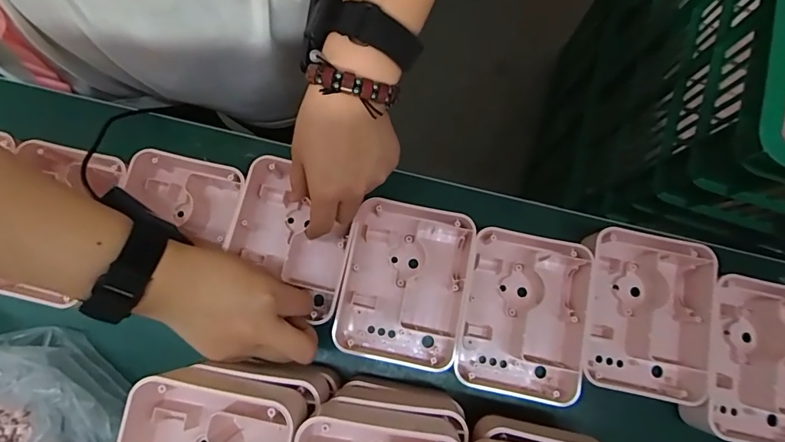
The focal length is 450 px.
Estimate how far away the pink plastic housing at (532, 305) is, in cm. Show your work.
Endpoints: (541, 237), (513, 396)
Real size: about 13.5 cm
Apparent size = sqrt((541 - 513)^2 + (396 - 237)^2) = 161 px
Depth = focal length * real size / apparent size = 450 * 13.5 / 161 = 37.7 cm
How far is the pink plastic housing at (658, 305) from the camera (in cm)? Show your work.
Endpoints: (650, 234), (650, 397)
Real size: about 13.9 cm
Apparent size = 397 - 234 = 163 px
Depth = focal length * real size / apparent size = 450 * 13.9 / 163 = 38.4 cm
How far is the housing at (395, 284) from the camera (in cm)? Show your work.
Endpoints: (422, 206), (391, 363)
Real size: about 13.5 cm
Apparent size = sqrt((422 - 391)^2 + (363 - 206)^2) = 160 px
Depth = focal length * real size / apparent size = 450 * 13.5 / 160 = 38.0 cm
